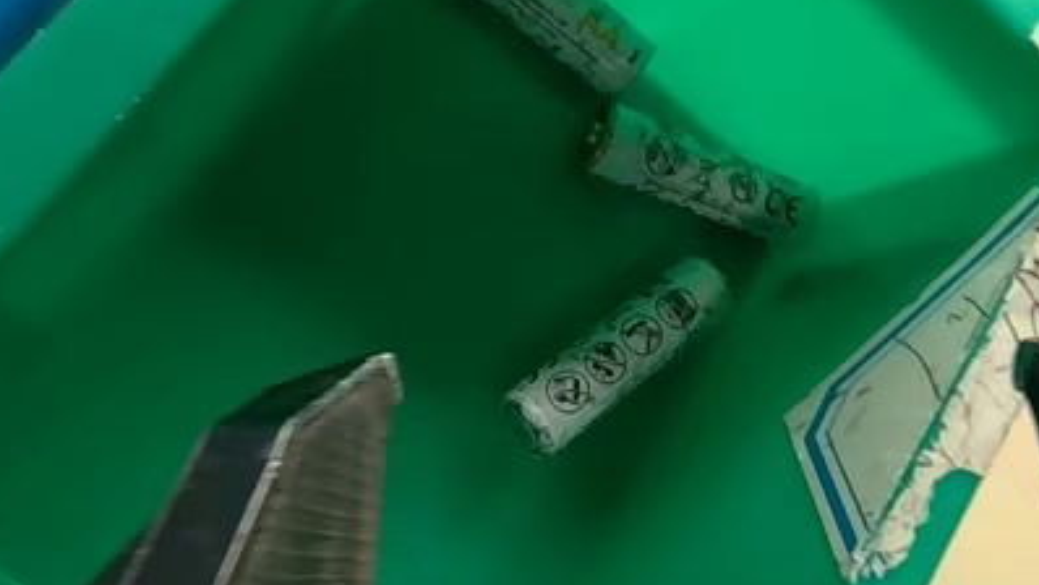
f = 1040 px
> If the gripper is at the image centre, which way, left or right, must it move in the image to reach the green bin at (x=272, y=158)?
A) right B) left
B
> Relative to the green bin at (x=272, y=158), is the camera's pointing error a rightward one?
A) yes B) no
A
